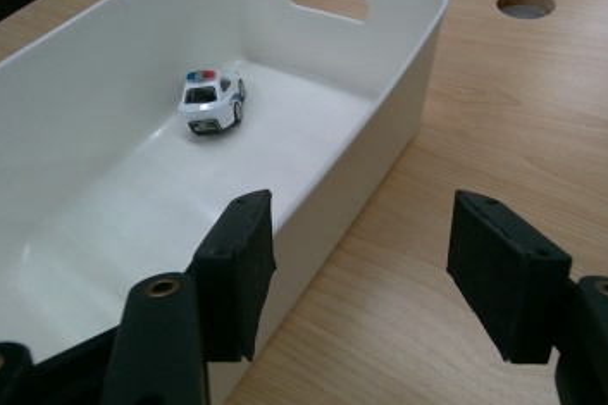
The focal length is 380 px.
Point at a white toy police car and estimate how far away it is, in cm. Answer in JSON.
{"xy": [210, 107], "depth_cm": 26.4}
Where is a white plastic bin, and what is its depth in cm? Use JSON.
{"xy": [100, 190], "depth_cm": 27.1}
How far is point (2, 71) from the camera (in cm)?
20.9
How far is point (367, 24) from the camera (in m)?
0.255
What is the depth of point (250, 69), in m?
0.326
